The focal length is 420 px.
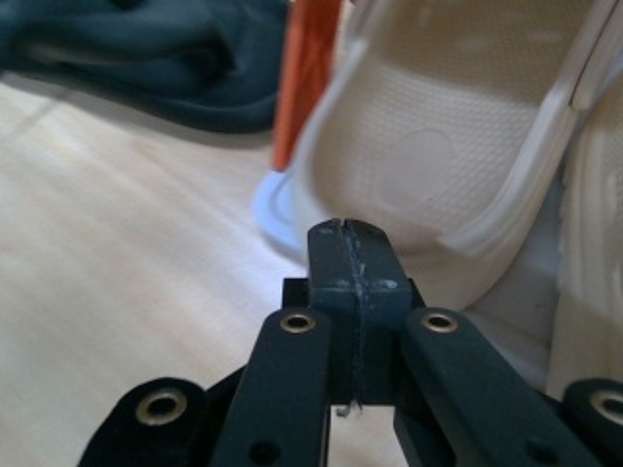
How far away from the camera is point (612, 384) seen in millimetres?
60

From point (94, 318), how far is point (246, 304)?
0.075m

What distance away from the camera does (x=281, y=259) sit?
19.3 cm

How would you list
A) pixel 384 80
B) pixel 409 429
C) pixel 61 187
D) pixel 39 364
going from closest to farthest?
pixel 409 429 → pixel 384 80 → pixel 39 364 → pixel 61 187

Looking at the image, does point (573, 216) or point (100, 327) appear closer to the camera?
point (573, 216)

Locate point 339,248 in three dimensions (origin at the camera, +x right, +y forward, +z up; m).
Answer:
(0.006, 0.095, -0.003)

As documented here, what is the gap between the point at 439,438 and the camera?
67 millimetres

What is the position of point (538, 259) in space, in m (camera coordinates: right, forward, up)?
(0.091, 0.169, -0.011)

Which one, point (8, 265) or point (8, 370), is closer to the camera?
point (8, 370)

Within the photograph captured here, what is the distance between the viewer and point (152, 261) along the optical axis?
206 mm

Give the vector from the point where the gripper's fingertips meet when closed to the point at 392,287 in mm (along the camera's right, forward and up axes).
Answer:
(7, -32, -2)

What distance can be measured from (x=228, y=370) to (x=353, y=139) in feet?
0.344

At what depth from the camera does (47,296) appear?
208 millimetres

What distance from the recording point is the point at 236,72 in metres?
0.239

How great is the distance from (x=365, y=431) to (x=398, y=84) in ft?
0.430

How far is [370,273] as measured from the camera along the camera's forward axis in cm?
8.4

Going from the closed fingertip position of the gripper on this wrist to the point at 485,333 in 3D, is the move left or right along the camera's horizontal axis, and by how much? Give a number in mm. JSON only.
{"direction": "right", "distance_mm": 58}

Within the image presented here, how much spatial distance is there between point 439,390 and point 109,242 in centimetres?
20.0

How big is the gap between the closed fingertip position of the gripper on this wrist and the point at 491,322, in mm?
81

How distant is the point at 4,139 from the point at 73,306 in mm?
153

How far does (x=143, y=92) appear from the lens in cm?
25.0

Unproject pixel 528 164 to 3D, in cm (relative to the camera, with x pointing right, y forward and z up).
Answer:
(6.4, 12.5, 2.0)

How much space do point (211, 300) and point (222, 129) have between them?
0.326ft

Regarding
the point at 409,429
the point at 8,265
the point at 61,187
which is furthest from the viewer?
the point at 61,187

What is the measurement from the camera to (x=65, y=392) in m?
0.182

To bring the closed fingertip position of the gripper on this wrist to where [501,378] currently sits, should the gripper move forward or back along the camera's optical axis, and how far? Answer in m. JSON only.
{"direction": "back", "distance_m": 0.053}

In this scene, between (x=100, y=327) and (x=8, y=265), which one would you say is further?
(x=8, y=265)
